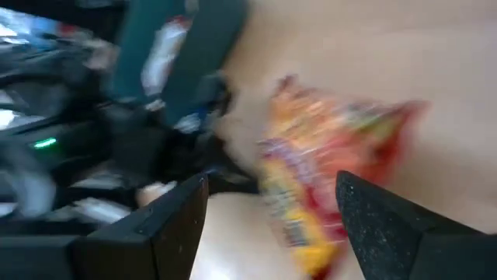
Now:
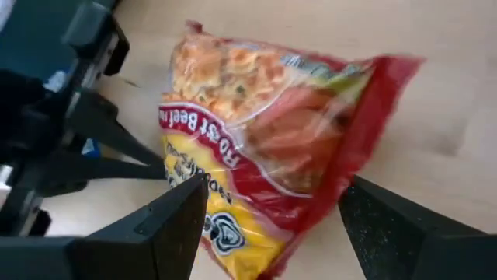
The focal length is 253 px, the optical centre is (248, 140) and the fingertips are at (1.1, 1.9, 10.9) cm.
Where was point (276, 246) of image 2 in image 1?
[331, 246]
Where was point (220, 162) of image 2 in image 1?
[297, 181]
